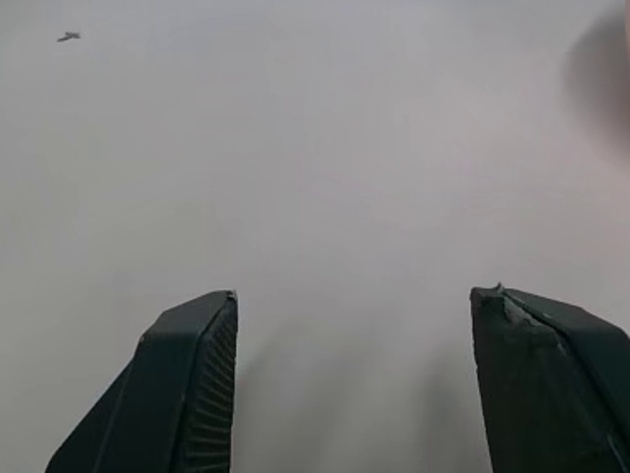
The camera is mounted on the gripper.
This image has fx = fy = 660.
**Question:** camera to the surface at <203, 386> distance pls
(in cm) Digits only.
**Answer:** 7.3

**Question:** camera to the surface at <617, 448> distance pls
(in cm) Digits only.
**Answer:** 6.1

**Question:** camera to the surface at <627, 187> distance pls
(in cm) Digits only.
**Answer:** 19.5

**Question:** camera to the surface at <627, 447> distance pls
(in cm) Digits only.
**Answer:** 6.2

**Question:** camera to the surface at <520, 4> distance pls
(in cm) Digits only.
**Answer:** 27.4

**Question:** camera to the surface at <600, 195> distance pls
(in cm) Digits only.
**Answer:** 19.3

